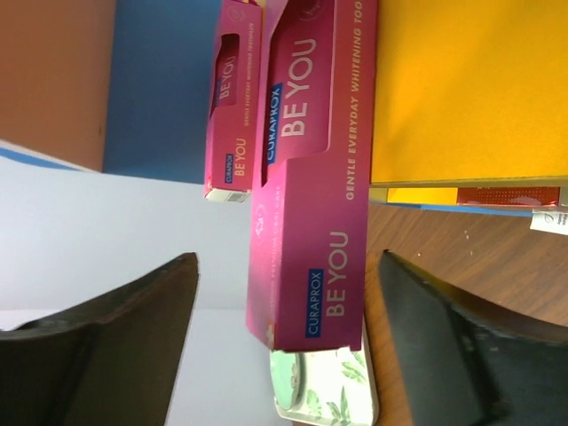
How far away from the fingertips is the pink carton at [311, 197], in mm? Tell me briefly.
The pink carton at [311, 197] lies roughly 43mm from the fingertips.
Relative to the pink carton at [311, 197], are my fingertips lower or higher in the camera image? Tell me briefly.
In the camera image, the fingertips appear lower than the pink carton at [311, 197].
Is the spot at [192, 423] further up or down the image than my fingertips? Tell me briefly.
The spot at [192, 423] is further down in the image.
